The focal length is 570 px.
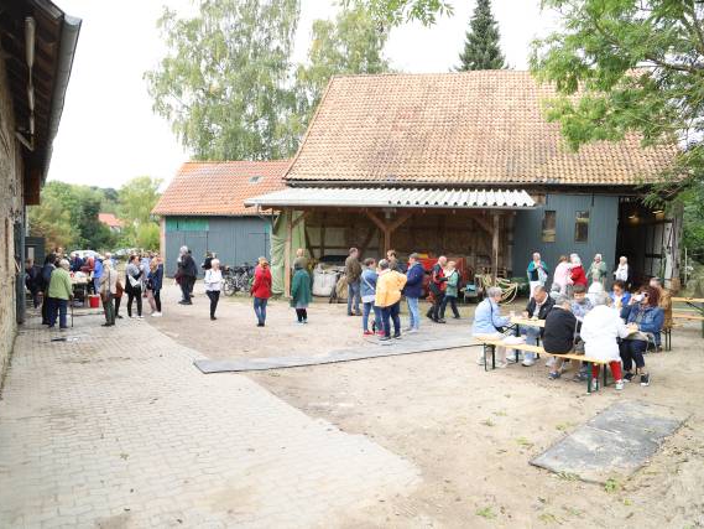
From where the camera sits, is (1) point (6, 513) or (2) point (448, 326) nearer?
(1) point (6, 513)

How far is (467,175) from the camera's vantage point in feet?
57.7

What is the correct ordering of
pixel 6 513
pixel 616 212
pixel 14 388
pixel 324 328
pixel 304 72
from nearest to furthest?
pixel 6 513 < pixel 14 388 < pixel 324 328 < pixel 616 212 < pixel 304 72

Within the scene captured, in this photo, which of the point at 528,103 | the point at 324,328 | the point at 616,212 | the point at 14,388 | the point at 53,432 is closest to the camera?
the point at 53,432

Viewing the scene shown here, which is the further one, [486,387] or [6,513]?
[486,387]

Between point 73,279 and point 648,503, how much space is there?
14.6 m

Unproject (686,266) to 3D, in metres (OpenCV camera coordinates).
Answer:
(10.94, 0.08, 18.63)

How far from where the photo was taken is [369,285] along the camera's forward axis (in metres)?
11.2

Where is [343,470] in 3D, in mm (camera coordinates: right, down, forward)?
(-74, 1745, 4812)

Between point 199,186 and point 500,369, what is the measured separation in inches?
844

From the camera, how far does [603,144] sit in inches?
715

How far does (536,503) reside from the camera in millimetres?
4374

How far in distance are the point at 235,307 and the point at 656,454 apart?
38.4ft

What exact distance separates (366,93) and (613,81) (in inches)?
500

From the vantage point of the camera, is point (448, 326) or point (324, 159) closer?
point (448, 326)

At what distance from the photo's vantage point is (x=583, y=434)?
18.7ft

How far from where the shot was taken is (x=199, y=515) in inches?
156

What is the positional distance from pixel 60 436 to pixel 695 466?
5659 millimetres

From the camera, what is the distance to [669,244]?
17.4 metres

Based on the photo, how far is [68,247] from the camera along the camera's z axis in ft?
126

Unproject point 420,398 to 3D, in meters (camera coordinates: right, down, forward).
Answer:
(0.84, 1.66, 7.03)

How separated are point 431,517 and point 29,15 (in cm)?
568

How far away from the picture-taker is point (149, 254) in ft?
58.7
